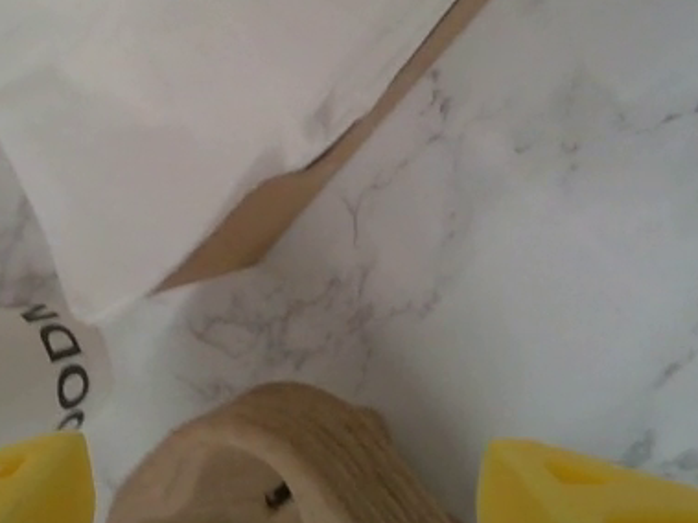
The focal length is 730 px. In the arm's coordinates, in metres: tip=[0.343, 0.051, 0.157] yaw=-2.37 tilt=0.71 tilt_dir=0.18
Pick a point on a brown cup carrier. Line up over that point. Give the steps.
Brown cup carrier: pixel (279, 512)
Where the gripper would land: (581, 280)
Error right in the picture ≈ -0.082 m
Error up in the picture ≈ -0.082 m
Picture right, in the arm's axes = (cos(yaw), sin(yaw)) = (cos(-2.37), sin(-2.37)) = (-0.717, -0.697)
Picture up, in the arm's axes = (-sin(yaw), cos(yaw)) = (0.697, -0.717)
Move = error right × picture right + error up × picture up = -0.082 × (-0.717, -0.697) + (-0.082) × (0.697, -0.717) = (0.002, 0.116) m
Goal = tip + move = (0.343, 0.051) + (0.002, 0.116) = (0.345, 0.167) m
Distance to move = √(0.002² + 0.116²) = 0.116 m
Lined up before moving (within 0.02 m)? 0.116 ≥ 0.02, so no
